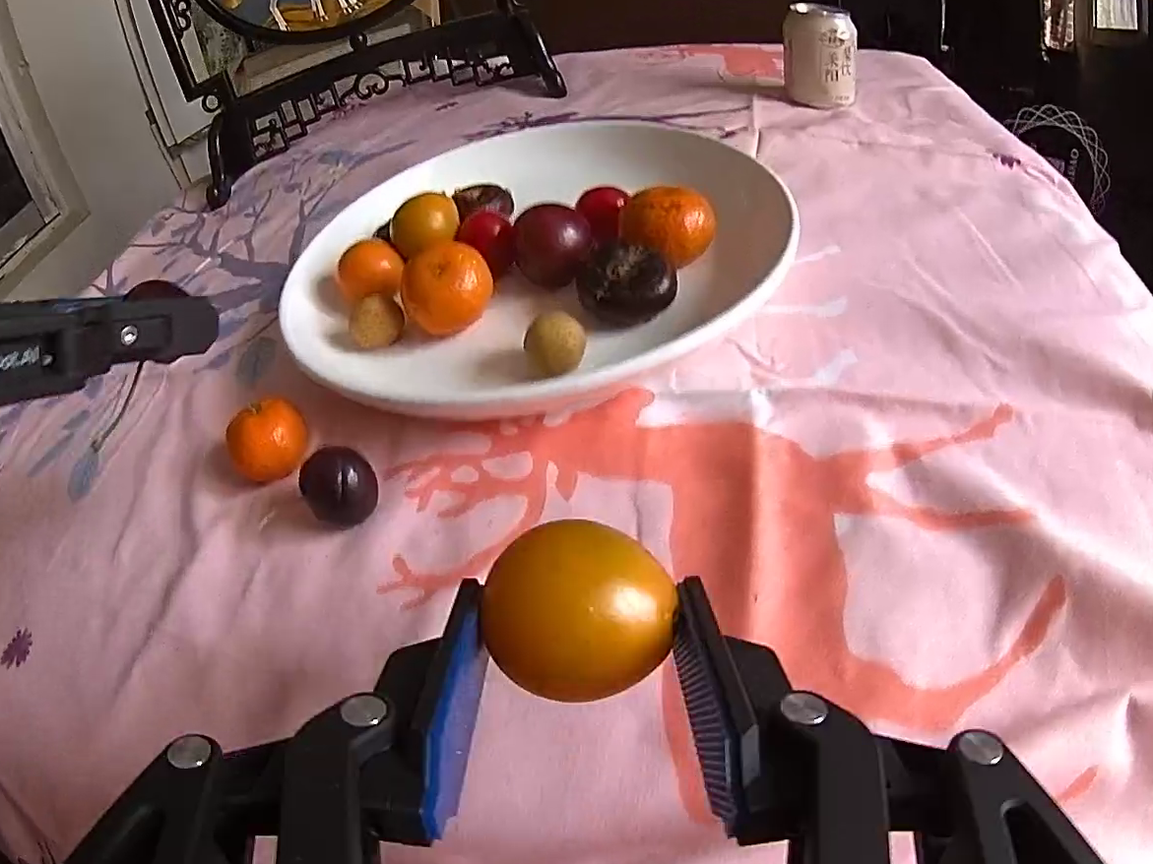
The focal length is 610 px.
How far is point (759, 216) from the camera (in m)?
0.27
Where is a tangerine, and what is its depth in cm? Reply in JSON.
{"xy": [267, 438], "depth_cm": 21.9}
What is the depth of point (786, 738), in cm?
7.0
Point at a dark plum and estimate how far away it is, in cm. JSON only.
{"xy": [339, 485], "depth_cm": 19.6}
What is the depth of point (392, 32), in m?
1.09
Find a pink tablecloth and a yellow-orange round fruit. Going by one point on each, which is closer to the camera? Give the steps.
Pink tablecloth: at (939, 490), depth ≈ 18.0 cm
Yellow-orange round fruit: at (580, 610), depth ≈ 10.2 cm
Compare the depths: 10.2 < 18.0
Answer: yellow-orange round fruit
